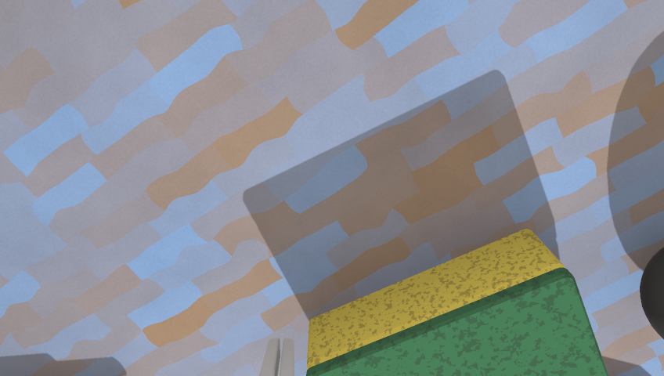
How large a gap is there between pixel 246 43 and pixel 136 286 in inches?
4.72

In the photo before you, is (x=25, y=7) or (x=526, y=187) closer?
(x=25, y=7)

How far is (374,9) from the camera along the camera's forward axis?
0.16m

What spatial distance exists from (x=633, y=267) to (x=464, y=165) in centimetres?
9.6

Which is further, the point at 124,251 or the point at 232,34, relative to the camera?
the point at 124,251

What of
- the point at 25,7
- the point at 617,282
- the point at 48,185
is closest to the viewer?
the point at 25,7

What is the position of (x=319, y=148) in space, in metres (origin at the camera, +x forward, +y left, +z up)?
(0.180, 0.005, 0.016)

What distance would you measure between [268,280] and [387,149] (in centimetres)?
8.1

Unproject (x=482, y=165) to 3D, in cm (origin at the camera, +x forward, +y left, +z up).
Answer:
(18.4, -6.2, 0.9)

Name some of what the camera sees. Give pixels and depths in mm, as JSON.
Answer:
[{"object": "sponge", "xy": [465, 320], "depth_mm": 167}]

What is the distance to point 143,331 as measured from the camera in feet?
0.70

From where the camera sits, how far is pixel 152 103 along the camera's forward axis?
173 millimetres

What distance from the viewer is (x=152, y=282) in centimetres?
20.3

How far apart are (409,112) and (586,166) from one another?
7.8 centimetres

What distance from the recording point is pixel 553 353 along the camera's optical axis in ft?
0.57

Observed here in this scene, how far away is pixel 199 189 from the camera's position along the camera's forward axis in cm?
18.6

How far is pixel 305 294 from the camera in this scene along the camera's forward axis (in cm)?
20.6

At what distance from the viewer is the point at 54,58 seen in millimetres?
166
